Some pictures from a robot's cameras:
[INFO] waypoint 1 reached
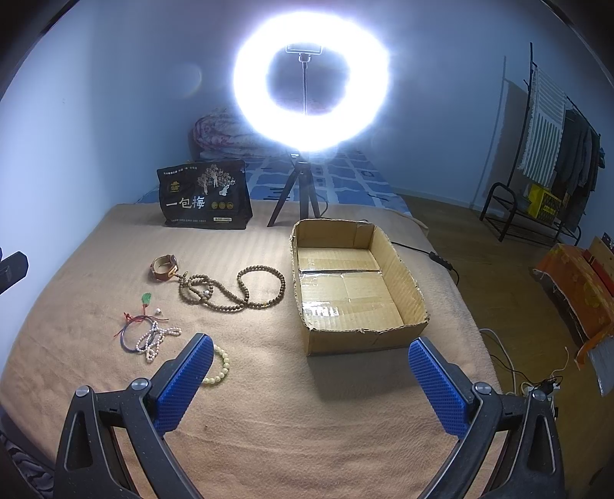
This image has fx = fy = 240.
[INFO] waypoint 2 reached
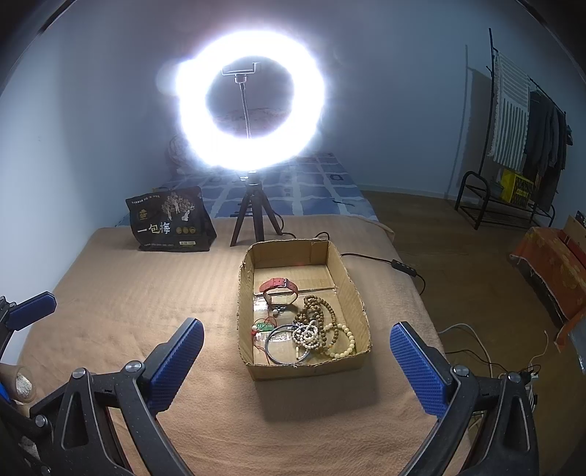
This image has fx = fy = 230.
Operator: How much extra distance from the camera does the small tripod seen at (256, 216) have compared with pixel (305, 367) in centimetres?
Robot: 21.8 cm.
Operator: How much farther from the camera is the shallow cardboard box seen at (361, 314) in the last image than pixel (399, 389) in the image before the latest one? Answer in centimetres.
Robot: 5.0 cm.
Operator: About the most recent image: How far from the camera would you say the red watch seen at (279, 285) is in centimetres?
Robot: 35.7 cm.
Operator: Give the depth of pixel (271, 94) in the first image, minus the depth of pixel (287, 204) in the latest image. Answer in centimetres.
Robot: -41.1 cm.
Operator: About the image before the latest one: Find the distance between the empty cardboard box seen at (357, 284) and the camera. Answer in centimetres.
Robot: 40.8 cm.
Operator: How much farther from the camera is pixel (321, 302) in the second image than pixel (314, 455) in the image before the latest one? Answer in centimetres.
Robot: 19.8 cm.
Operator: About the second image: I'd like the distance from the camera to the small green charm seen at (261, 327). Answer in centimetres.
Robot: 34.8 cm.
